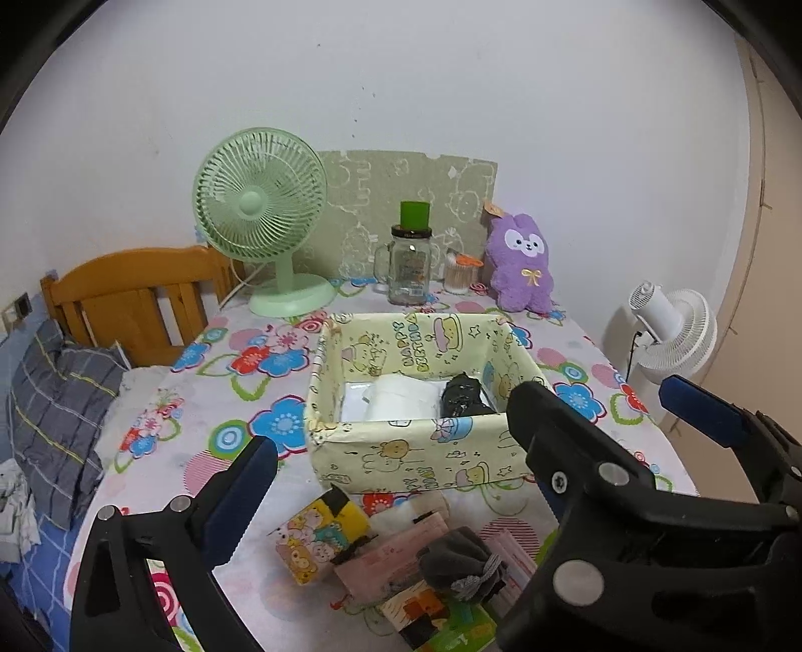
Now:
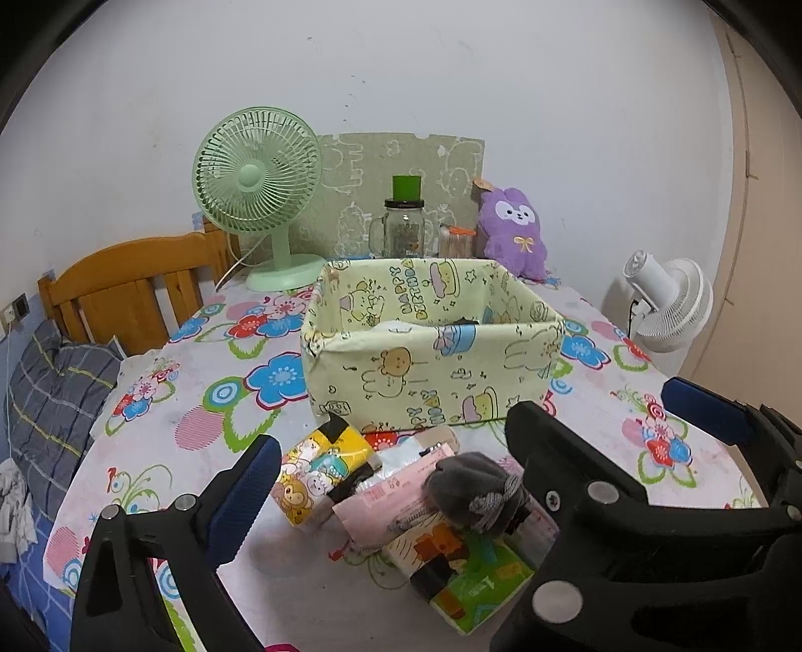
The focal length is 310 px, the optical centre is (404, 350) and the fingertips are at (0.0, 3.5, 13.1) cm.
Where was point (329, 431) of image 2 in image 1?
[331, 502]
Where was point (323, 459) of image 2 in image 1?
[326, 530]
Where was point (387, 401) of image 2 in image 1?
[385, 475]
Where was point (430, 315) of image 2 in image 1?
[432, 367]
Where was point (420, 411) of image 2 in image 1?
[415, 480]
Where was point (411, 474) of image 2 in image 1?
[404, 542]
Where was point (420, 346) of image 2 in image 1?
[418, 437]
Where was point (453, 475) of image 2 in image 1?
[439, 560]
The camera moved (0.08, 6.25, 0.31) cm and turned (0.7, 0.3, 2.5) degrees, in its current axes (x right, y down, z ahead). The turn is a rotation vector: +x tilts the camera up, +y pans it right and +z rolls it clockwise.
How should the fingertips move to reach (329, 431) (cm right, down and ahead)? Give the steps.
Match in image 1: (331, 502)
Lens distortion: too large to triangulate
Depth ≈ 19.9 cm
Right of the camera ≈ -5.1 cm
Down from the camera ≈ 5.5 cm
Offset = (right, down, depth) - fingertips = (-5.1, 5.5, 19.9) - (0.0, 3.5, 13.1) = (-5.1, 2.0, 6.8) cm
Between the fingers? no
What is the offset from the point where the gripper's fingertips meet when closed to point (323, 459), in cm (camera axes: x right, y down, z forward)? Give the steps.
Match in image 1: (326, 530)
Lens distortion: too large to triangulate
Depth ≈ 17.9 cm
Right of the camera ≈ -5.0 cm
Down from the camera ≈ 6.7 cm
Offset = (right, down, depth) - fingertips = (-5.0, 6.7, 17.9) - (0.0, 3.5, 13.1) = (-5.0, 3.2, 4.8) cm
Between the fingers? no
